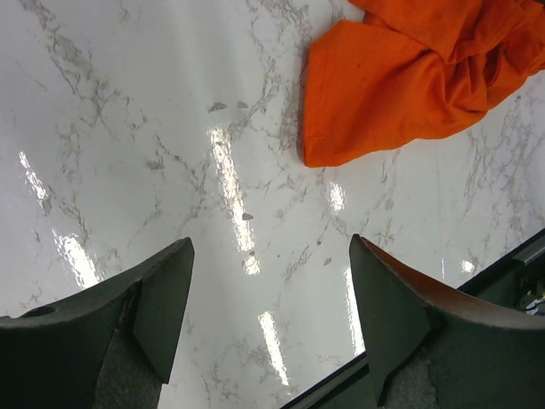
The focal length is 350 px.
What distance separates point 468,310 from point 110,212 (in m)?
0.227

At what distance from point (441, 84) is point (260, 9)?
0.607ft

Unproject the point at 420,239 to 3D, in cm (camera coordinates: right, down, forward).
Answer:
(17.6, 4.2, 41.2)

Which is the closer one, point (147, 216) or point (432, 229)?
point (147, 216)

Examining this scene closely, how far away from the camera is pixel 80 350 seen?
0.064m

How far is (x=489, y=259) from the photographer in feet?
1.640

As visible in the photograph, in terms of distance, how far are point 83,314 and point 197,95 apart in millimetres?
207

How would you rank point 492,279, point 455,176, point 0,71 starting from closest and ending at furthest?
1. point 0,71
2. point 455,176
3. point 492,279

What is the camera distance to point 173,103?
0.244 m

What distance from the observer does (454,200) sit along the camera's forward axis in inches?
16.76

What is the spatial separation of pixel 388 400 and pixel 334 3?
0.960 ft

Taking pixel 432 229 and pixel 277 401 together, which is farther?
pixel 432 229

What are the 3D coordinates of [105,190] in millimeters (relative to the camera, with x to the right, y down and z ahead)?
(-114, -10, 236)

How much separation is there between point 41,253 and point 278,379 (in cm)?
25.0

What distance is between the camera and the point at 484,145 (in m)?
0.431

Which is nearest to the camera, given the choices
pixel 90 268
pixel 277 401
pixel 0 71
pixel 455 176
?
pixel 0 71

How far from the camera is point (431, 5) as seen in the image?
11.95 inches

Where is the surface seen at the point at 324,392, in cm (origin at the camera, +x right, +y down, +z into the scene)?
(5.9, 21.4, 39.3)

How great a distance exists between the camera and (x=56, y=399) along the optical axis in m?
0.062

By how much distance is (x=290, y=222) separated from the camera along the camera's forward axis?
315 mm

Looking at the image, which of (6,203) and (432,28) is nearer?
(6,203)

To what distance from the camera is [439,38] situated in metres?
0.310

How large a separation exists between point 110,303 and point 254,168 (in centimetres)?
21.4
